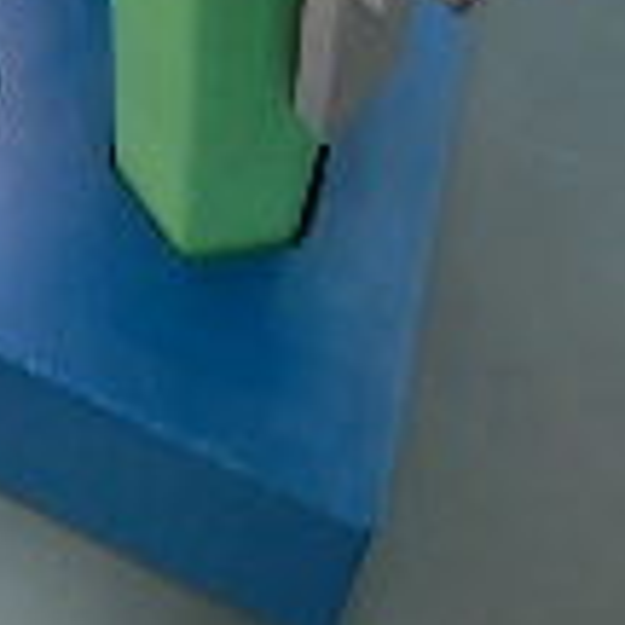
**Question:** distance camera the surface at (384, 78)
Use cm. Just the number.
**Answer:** 14.1

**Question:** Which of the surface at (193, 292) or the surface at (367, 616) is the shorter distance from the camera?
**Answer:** surface at (193, 292)

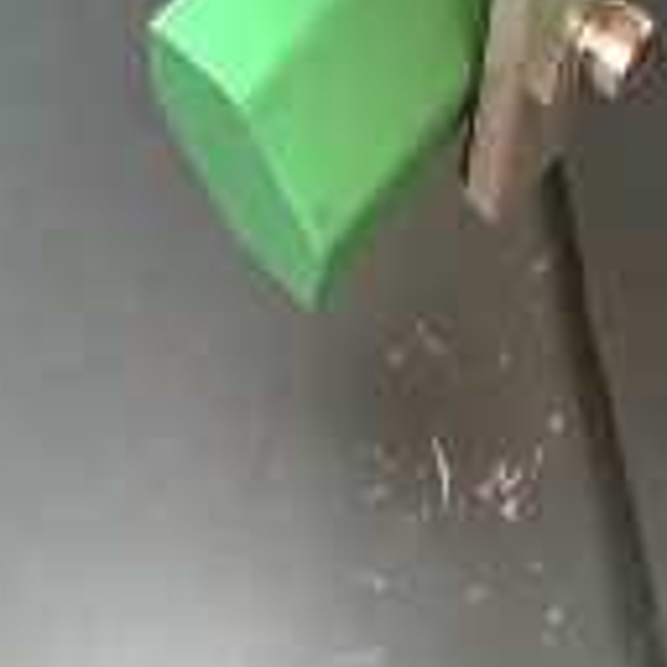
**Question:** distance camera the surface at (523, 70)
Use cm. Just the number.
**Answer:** 11.3

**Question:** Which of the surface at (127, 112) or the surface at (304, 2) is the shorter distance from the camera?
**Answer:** surface at (304, 2)

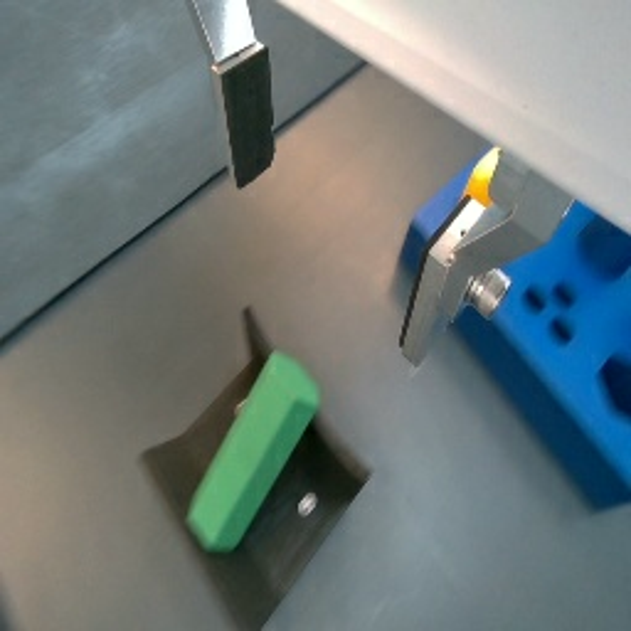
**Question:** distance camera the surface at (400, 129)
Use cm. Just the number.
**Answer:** 44.6

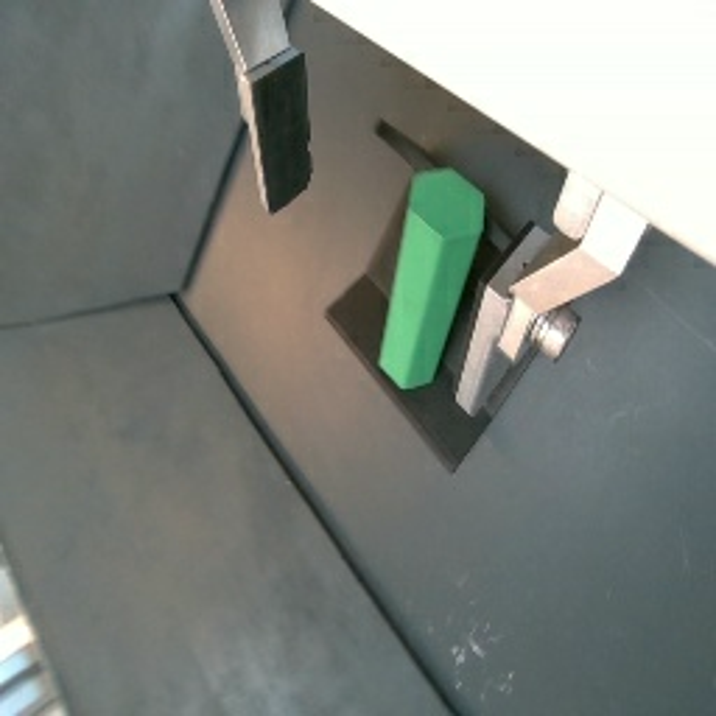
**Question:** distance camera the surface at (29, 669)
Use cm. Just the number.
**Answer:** 36.2

